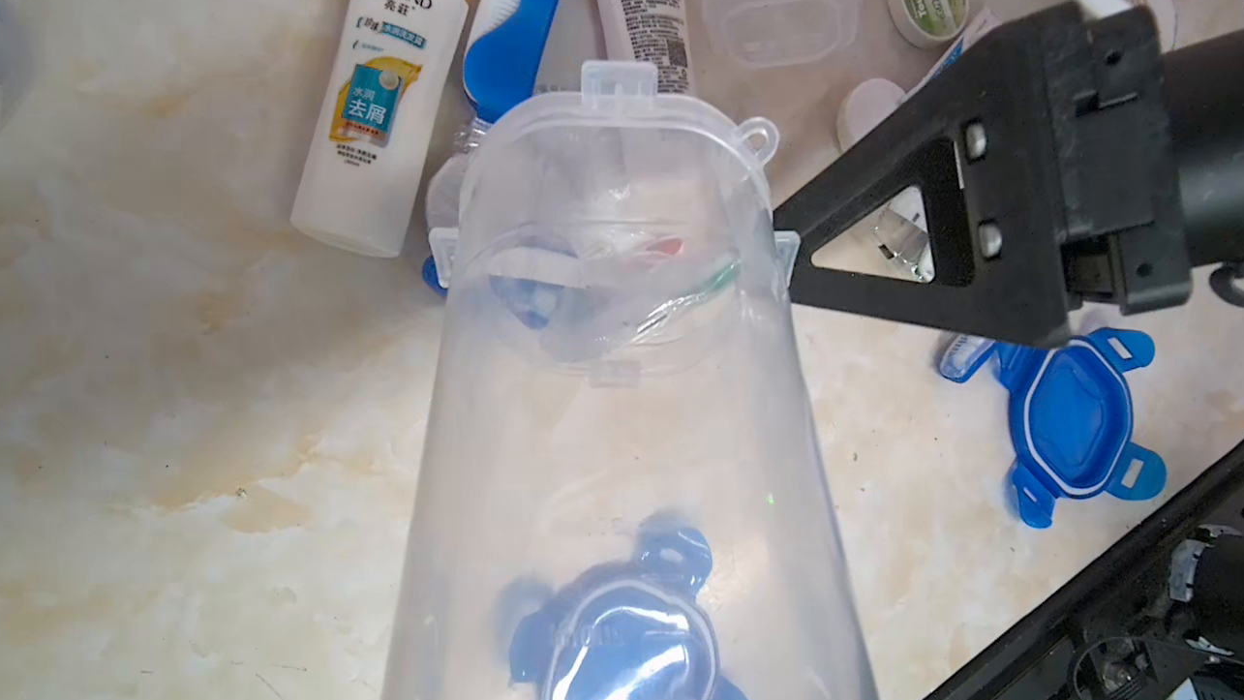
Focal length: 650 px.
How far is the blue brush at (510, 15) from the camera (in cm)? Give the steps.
Actual size ≈ 3.0 cm
Endpoints: (479, 5), (551, 28)
Size in pixels = √((551 − 479)² + (28 − 5)²) = 76 px
Distance from the camera = focal length × actual size ÷ size in pixels = 650 × 3.0 ÷ 76 = 25.7 cm
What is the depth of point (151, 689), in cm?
23.0
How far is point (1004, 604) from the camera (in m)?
0.36
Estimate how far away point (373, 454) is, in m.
0.26
